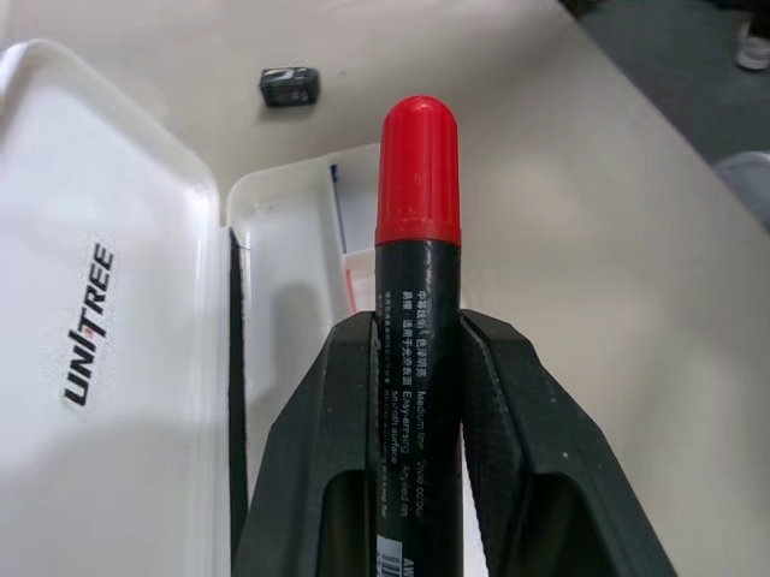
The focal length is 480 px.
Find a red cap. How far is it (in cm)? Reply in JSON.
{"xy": [418, 168], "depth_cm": 9.7}
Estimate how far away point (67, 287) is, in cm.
12.5
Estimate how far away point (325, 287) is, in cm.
19.5
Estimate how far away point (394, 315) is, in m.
0.09
